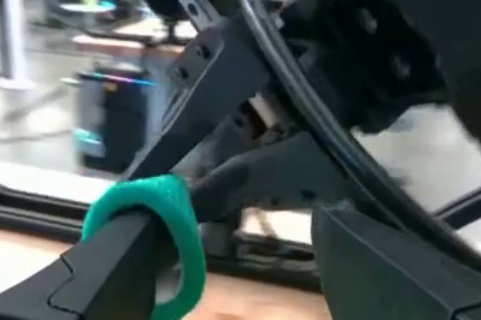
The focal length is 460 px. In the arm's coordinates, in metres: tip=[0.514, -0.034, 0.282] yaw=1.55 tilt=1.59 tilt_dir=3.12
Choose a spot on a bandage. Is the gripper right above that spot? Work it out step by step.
Bandage: at (172, 254)
Going straight down, the gripper lands: below the picture
Error right in the picture ≈ -0.013 m
Error up in the picture ≈ -0.010 m (measured parallel to the ground, though from here the point appears above the landing spot)
Picture right, in the arm's axes = (cos(yaw), sin(yaw)) = (cos(1.55), sin(1.55)) = (0.021, 1.000)
Picture up, in the arm's axes = (-sin(yaw), cos(yaw)) = (-1.000, 0.021)
Move = error right × picture right + error up × picture up = -0.013 × (0.021, 1.000) + (-0.010) × (-1.000, 0.021) = (0.010, -0.013) m
Goal = tip + move = (0.514, -0.034) + (0.010, -0.013) = (0.524, -0.047) m
Distance to move = √(0.010² + (-0.013)²) = 0.016 m
Lined up (within 0.02 m)? 0.016 < 0.02, so yes
